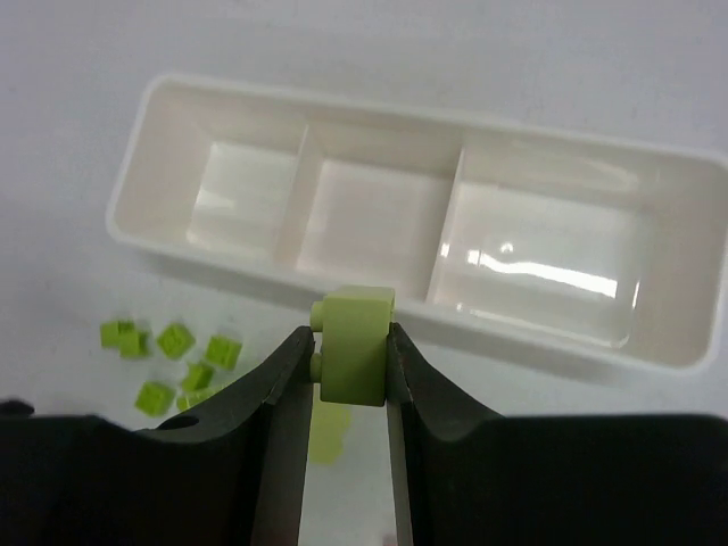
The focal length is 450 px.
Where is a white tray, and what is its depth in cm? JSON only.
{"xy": [564, 243], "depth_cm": 25.0}
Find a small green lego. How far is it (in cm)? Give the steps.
Location: (223, 352)
Endpoints: (208, 346), (237, 357)
Size in the image = sqrt((237 - 208)**2 + (357 - 346)**2) = 31 px
Physical size ~ 1.9 cm
Distance = focal length * physical size / size in the image = 450 * 1.9 / 31 = 27.6 cm
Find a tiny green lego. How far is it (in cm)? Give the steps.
Location: (175, 340)
Endpoints: (164, 352), (187, 329)
Size in the image = sqrt((187 - 164)**2 + (352 - 329)**2) = 33 px
Physical size ~ 2.0 cm
Distance = focal length * physical size / size in the image = 450 * 2.0 / 33 = 27.3 cm
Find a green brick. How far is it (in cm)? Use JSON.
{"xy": [112, 329], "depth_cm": 28.2}
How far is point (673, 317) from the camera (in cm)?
20.7
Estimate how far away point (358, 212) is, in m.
0.273
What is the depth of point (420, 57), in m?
0.284
